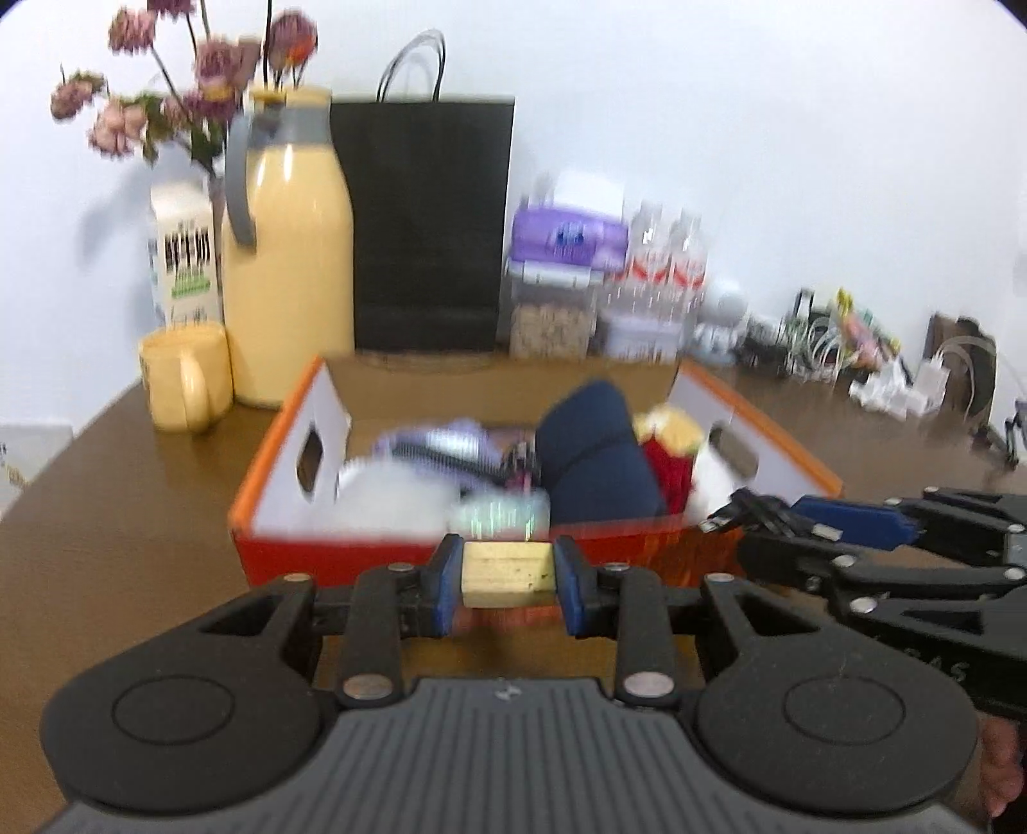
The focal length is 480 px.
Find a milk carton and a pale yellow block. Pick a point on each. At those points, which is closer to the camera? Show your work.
Milk carton: at (183, 257), depth ≈ 42.3 cm
Pale yellow block: at (508, 565), depth ≈ 13.2 cm
Depths: 13.2 < 42.3
Closer to the camera: pale yellow block
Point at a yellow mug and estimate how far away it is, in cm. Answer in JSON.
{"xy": [183, 376], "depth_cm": 33.6}
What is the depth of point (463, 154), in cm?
48.3
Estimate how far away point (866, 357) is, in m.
0.69
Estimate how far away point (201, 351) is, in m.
0.36
